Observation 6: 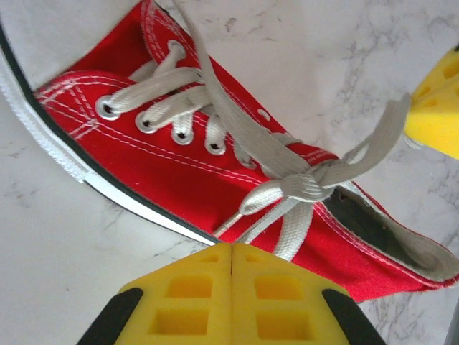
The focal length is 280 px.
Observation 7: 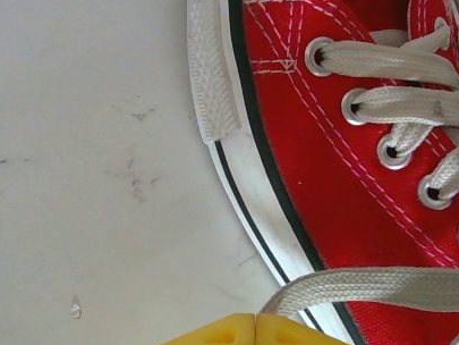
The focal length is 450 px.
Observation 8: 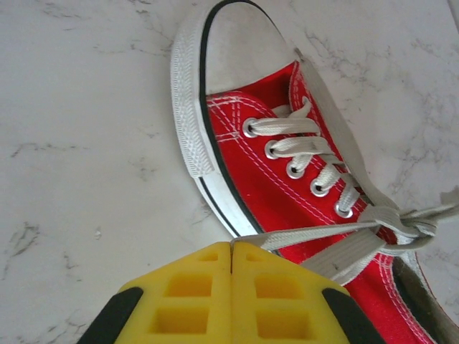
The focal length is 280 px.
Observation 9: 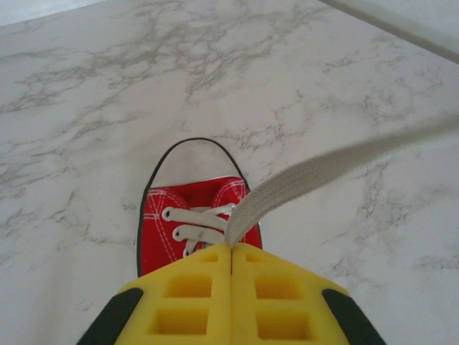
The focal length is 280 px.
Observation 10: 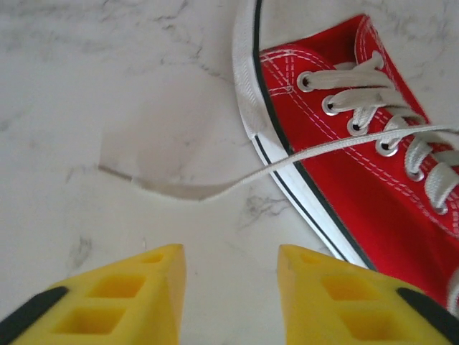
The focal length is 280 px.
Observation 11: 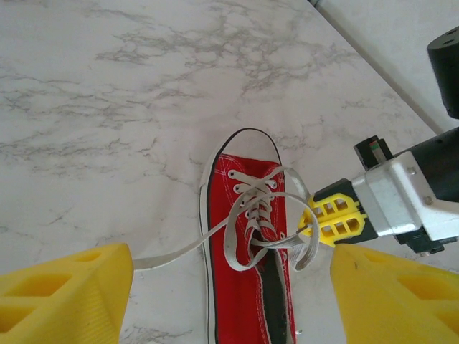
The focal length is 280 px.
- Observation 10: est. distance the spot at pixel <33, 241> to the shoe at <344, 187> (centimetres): 14.1
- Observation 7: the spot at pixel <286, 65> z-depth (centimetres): 11.4
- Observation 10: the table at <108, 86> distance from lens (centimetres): 15.0
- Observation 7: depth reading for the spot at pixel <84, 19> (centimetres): 13.0
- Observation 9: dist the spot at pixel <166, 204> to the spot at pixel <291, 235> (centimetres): 10.5
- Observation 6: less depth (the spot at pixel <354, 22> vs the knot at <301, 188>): knot at <301, 188>
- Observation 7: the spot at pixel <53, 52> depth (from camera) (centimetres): 12.5
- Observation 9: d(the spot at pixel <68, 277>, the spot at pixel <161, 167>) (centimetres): 10.1
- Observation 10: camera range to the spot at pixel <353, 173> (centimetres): 13.0
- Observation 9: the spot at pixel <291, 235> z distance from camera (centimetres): 23.1
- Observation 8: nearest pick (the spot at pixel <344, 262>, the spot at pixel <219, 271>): spot at pixel <219, 271>
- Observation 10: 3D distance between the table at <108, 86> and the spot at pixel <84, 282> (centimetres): 11.3
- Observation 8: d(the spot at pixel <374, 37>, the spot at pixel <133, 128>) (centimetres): 29.4
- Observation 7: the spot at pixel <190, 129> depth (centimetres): 13.7
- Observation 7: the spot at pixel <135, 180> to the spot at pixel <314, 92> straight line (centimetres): 5.5
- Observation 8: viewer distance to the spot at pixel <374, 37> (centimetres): 30.8
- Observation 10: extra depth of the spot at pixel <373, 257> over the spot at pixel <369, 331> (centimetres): 6.4
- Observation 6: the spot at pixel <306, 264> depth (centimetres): 13.8
